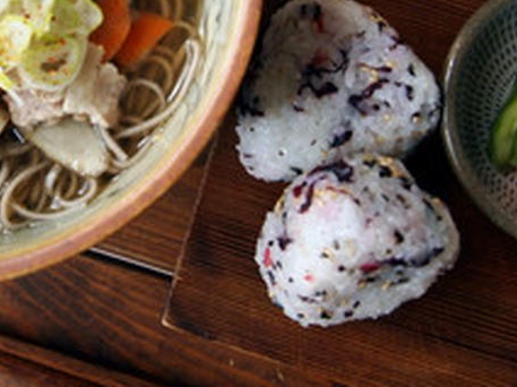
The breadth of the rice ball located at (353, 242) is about 7.1 cm.
